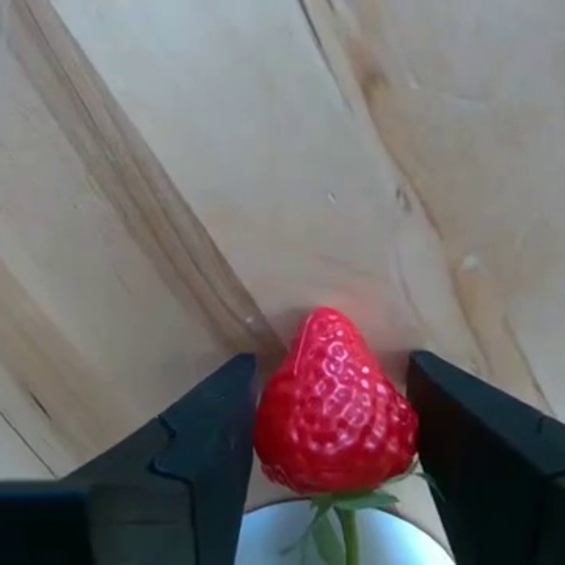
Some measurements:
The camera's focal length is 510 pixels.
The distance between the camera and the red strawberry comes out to 81 mm.
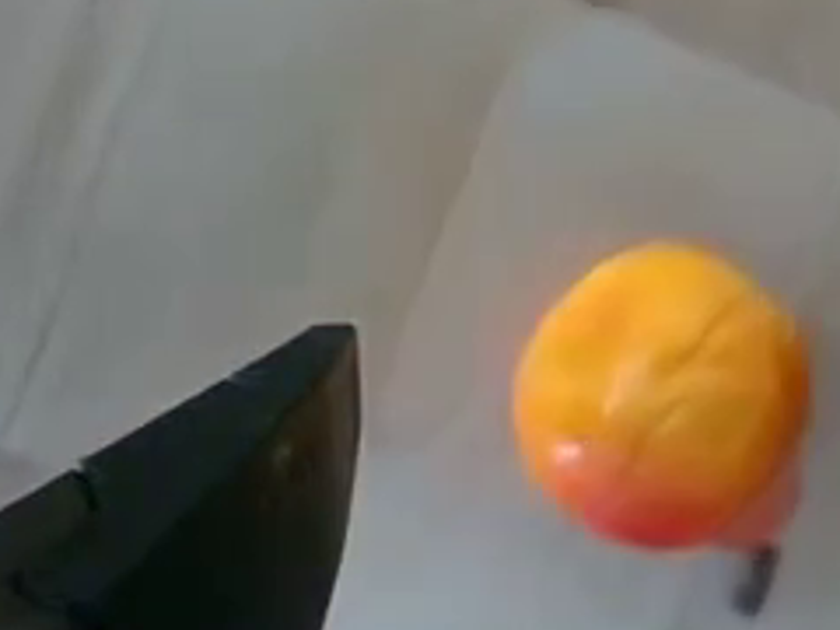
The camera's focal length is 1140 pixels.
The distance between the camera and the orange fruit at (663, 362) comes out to 114 mm.
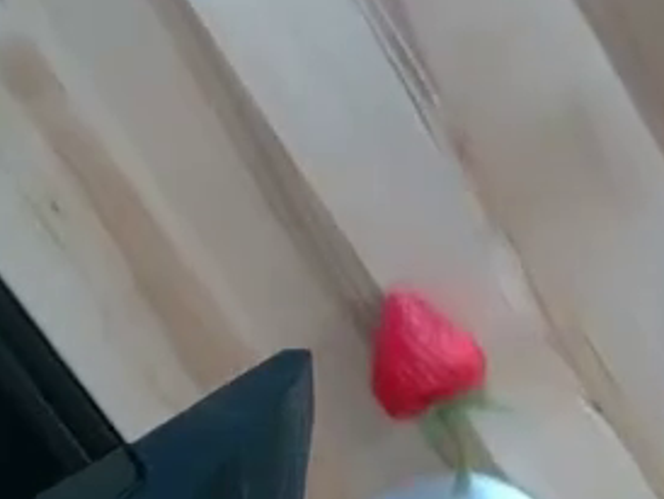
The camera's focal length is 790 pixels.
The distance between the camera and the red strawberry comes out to 207 mm.
